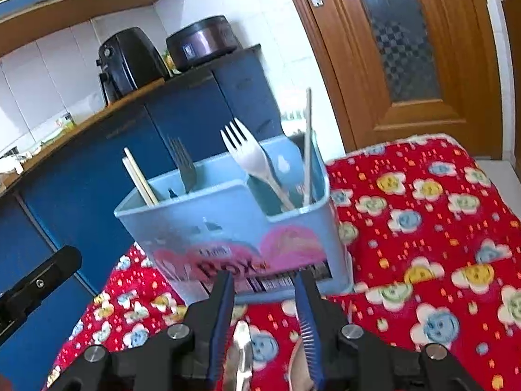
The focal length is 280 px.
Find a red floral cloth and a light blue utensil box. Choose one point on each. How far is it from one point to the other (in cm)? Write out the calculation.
Red floral cloth: pixel (447, 270), depth ≈ 20.7 cm
Light blue utensil box: pixel (232, 224), depth ≈ 21.0 cm
Offset in the image plane ≈ 19.0 cm
Depth offset = 21.0 - 20.7 = 0.3 cm
Straight-line distance = sqrt(offset in the image plane^2 + depth offset^2) = sqrt(19.0^2 + 0.3^2) = 19.0 cm
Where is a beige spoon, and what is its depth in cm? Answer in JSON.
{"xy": [299, 379], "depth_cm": 18.3}
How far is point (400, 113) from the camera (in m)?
1.192
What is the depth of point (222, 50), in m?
1.112
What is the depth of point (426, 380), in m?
0.057
